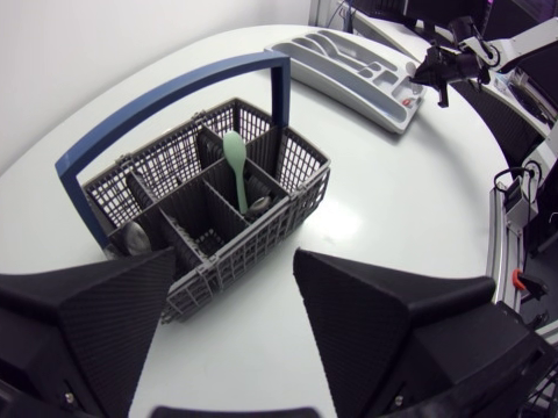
**Question:** From where this photo was taken, how far away is the blue handle located at [165, 98]? Measure in cm. No need to be exact.
**Answer:** 14

**Question:** Work out how far the green spoon located at [236, 168] is from the camera's viewpoint. Measure in cm. No need to be exact.
**Answer:** 26

**Question:** Compared with the point at [116, 105], is the point at [313, 48] closer to the camera? Write 1 for yes and 0 for no.
**Answer:** 0

**Question:** Which one's further back, the point at [174, 332] or the point at [302, 130]?
**Answer:** point at [302, 130]

**Question:** Checking: how far is the point at [181, 237] from my camera right now? Measure in cm. No need to be exact.
**Answer:** 21

**Question:** Is the point at [70, 13] less than 10 centimetres away from where the picture was taken? Write 1 for yes and 0 for no.
**Answer:** 0

